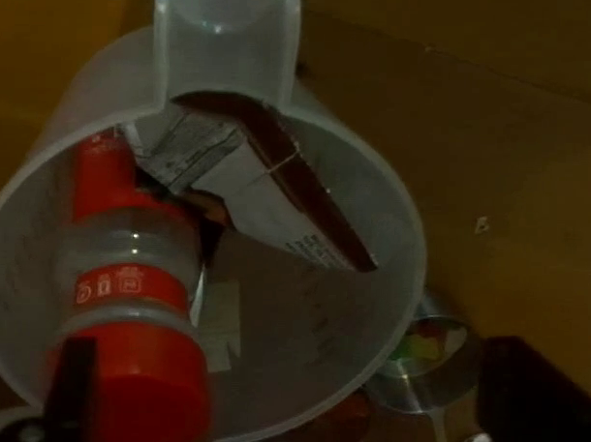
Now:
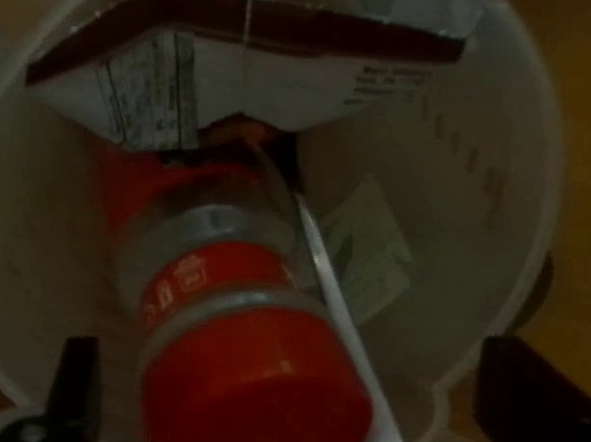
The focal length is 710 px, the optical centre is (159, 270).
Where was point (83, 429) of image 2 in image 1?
on the gripper
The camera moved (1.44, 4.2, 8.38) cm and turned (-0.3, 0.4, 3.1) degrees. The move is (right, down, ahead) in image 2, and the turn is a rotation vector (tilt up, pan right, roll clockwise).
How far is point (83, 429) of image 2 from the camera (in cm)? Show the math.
In image 1: it moves with the camera, so can't triangulate
Estimated depth ≈ 12.3 cm
